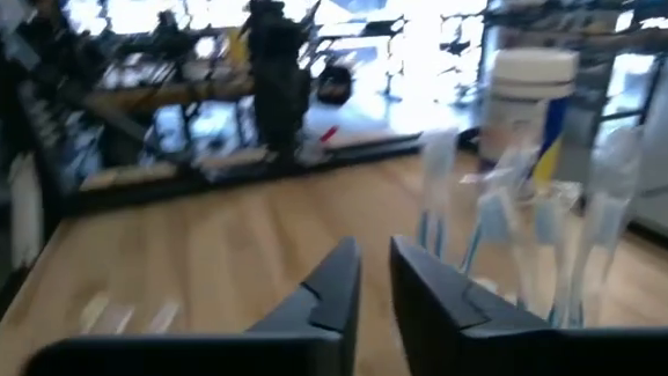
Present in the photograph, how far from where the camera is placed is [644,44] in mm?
2903

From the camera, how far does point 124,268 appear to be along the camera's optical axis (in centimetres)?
46.5

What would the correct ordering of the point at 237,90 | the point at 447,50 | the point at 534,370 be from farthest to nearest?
the point at 447,50, the point at 237,90, the point at 534,370

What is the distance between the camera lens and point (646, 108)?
9.940 ft

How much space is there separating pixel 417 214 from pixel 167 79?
140.5 centimetres

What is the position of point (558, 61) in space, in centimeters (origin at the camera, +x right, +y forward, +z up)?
(28.5, 46.7, 16.0)

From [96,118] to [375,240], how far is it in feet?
1.449

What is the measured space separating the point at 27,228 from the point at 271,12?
428 millimetres

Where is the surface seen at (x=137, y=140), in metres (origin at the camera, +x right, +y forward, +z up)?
(-0.302, 0.586, 0.073)

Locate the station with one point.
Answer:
(533,247)

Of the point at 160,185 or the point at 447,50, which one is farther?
the point at 447,50

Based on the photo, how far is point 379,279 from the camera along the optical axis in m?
0.425

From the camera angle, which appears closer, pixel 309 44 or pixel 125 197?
pixel 309 44

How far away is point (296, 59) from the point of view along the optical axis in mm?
485

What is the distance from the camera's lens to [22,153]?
20.72 inches

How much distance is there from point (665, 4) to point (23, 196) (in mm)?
4234

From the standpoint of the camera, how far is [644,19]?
9.744 feet

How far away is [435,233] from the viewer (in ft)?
1.079
